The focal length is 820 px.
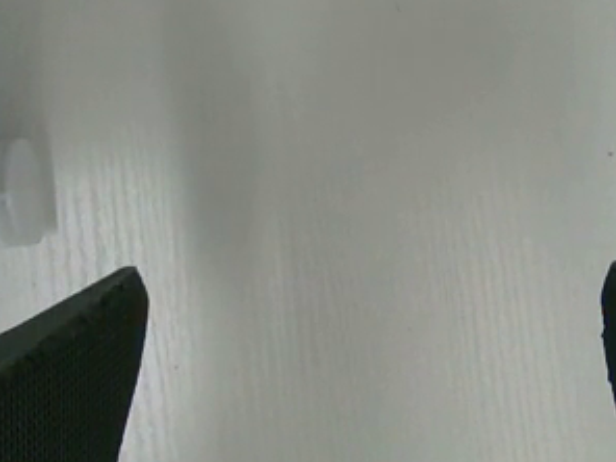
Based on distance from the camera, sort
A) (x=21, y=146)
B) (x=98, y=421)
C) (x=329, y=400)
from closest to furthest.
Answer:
1. (x=98, y=421)
2. (x=21, y=146)
3. (x=329, y=400)

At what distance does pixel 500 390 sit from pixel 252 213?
0.386 feet

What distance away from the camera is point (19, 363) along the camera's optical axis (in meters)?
0.103

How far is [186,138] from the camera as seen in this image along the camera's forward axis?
0.294m

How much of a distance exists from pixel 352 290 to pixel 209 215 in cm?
5.9

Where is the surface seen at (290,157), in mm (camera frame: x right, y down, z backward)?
(-6, -27, -298)

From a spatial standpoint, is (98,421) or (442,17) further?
(442,17)

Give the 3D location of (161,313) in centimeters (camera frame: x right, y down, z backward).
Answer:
(-5.2, 2.9, -30.0)

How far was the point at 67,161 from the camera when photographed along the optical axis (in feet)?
0.955

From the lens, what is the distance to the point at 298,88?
0.969 ft

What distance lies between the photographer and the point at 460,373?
31.3 centimetres

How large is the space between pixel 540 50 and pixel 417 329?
116mm

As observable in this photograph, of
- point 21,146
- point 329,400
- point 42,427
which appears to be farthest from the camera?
point 329,400

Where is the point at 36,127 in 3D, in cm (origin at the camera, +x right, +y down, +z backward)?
(-9.4, -3.6, -28.9)

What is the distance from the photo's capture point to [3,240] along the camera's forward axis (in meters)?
0.283

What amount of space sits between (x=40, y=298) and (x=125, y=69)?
86 millimetres

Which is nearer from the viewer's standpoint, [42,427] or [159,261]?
[42,427]

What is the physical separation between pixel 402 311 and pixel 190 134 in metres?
0.102

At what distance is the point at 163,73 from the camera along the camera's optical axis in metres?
0.291

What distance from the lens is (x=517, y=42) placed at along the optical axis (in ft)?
0.986

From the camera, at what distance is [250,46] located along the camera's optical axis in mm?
292

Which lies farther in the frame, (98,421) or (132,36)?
(132,36)

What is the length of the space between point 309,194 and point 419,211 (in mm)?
42
